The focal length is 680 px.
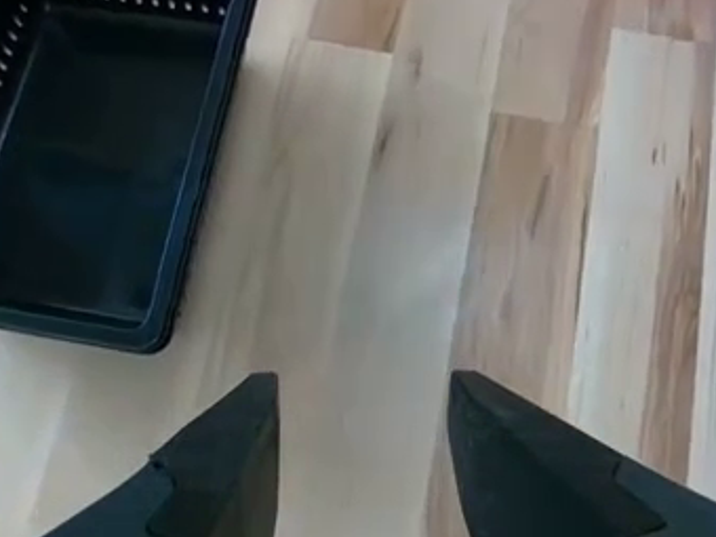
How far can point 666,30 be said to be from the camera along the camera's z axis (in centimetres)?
29.9

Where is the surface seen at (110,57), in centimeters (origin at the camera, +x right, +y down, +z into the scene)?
(-10.4, -8.8, 28.1)

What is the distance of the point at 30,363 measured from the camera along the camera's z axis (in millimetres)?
248

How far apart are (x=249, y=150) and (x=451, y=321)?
0.106m

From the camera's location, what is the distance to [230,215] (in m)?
0.269

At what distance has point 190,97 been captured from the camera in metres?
0.277

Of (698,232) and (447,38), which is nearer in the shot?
(698,232)

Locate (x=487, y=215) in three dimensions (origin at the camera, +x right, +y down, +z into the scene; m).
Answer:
(0.050, -0.020, 0.271)

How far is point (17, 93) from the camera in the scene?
275 millimetres

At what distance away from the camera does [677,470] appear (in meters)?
0.241

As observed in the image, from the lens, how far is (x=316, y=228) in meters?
0.268

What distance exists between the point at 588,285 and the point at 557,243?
0.065 feet

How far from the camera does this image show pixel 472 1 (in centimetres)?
30.2

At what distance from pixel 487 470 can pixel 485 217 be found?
18.9cm

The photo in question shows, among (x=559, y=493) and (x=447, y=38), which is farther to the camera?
(x=447, y=38)

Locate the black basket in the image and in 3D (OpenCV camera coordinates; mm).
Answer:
[43, 125], at (-129, -59, 272)

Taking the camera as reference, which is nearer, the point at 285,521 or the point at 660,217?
the point at 285,521

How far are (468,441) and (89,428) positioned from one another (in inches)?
7.36
